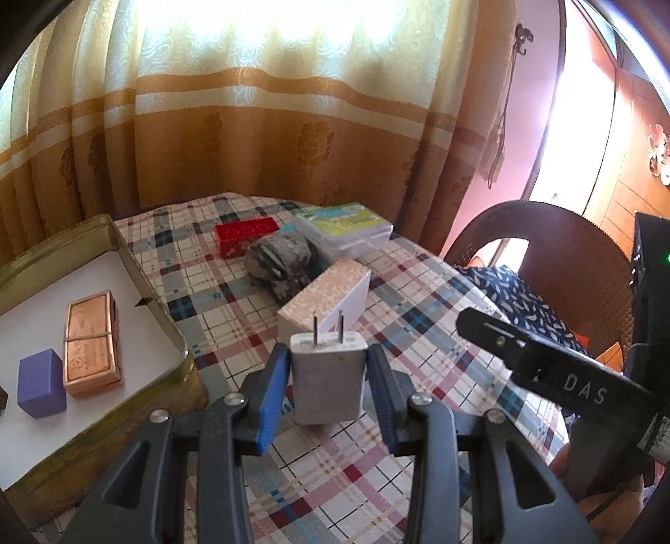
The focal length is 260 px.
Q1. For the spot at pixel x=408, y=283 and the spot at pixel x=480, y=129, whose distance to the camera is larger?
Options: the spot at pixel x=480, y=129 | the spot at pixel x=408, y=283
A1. the spot at pixel x=480, y=129

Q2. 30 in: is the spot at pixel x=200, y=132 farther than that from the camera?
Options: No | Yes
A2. No

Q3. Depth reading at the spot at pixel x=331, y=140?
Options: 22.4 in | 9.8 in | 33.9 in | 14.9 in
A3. 14.9 in

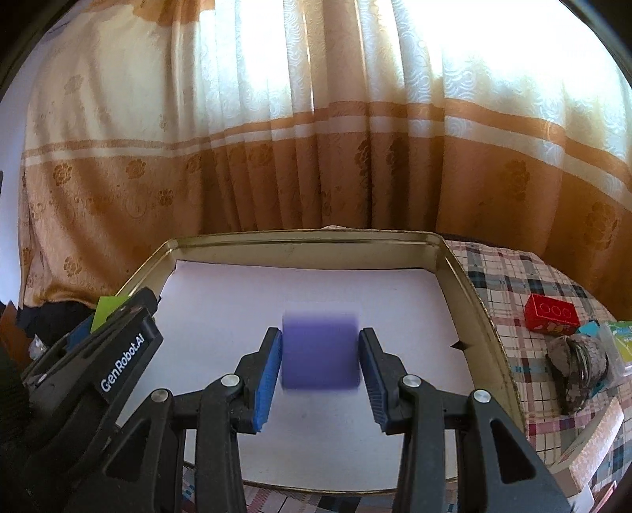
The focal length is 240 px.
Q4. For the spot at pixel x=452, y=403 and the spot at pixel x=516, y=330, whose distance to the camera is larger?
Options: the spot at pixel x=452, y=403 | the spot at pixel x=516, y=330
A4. the spot at pixel x=516, y=330

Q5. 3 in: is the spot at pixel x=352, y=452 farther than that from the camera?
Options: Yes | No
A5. Yes

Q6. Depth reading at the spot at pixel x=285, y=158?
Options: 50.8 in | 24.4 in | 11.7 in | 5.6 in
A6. 24.4 in

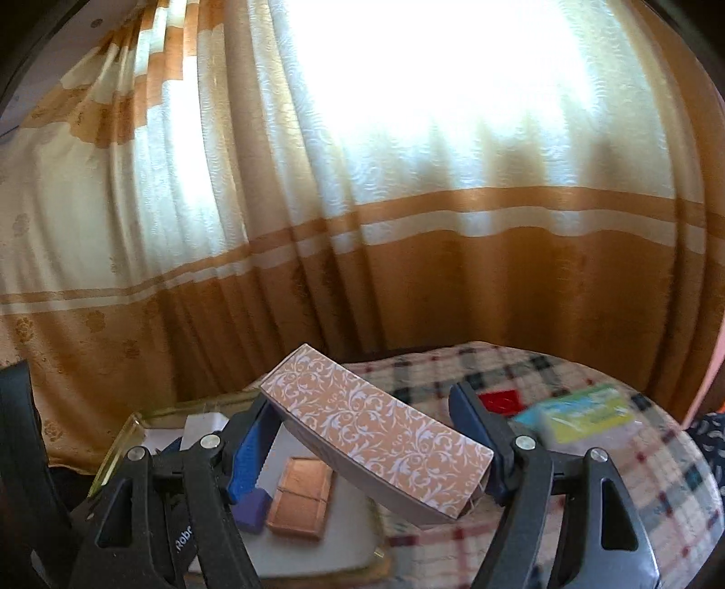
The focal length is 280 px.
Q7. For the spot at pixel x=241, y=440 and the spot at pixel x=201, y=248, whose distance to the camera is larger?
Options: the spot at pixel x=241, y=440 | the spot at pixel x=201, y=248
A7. the spot at pixel x=201, y=248

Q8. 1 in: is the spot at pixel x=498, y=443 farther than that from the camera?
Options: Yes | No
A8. Yes

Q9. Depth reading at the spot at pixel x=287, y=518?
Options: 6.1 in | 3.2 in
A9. 6.1 in

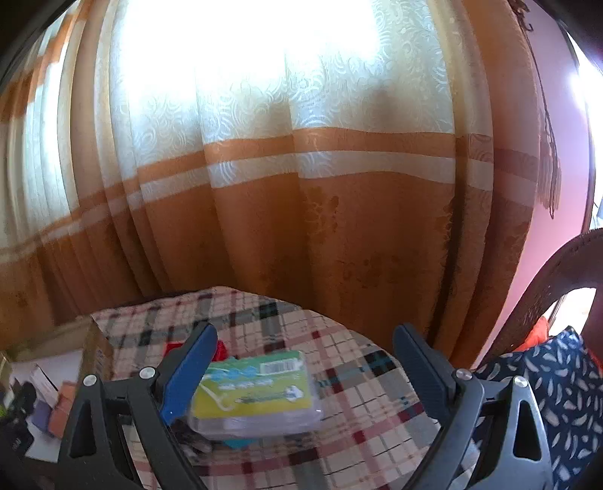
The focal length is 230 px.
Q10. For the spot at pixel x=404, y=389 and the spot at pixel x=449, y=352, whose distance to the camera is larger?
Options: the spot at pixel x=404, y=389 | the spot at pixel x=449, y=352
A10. the spot at pixel x=449, y=352

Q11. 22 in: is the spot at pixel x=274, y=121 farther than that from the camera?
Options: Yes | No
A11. No

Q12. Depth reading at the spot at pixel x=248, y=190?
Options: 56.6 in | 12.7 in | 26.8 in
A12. 12.7 in

